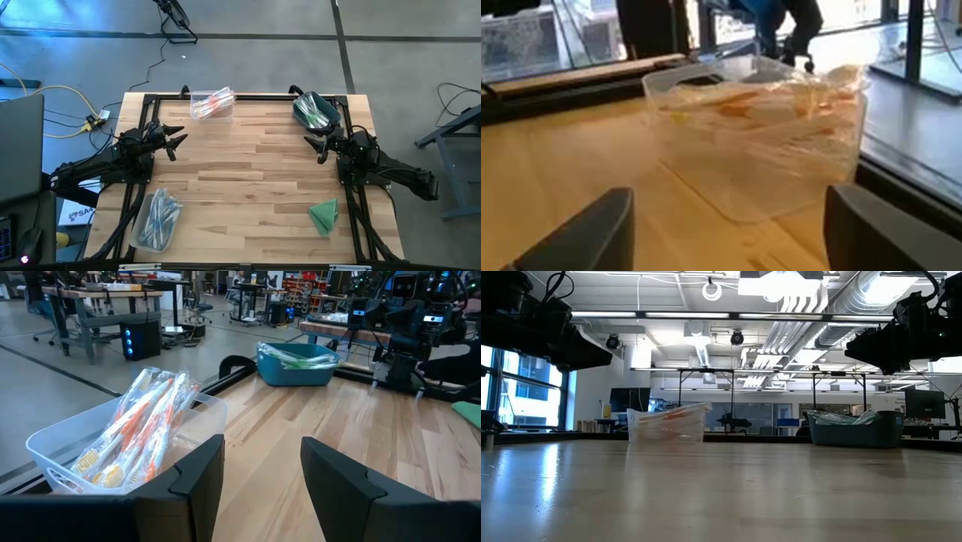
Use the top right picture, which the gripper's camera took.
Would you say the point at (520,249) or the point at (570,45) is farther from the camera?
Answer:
point at (570,45)
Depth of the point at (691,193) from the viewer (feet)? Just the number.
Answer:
1.8
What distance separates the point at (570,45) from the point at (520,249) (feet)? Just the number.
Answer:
11.4
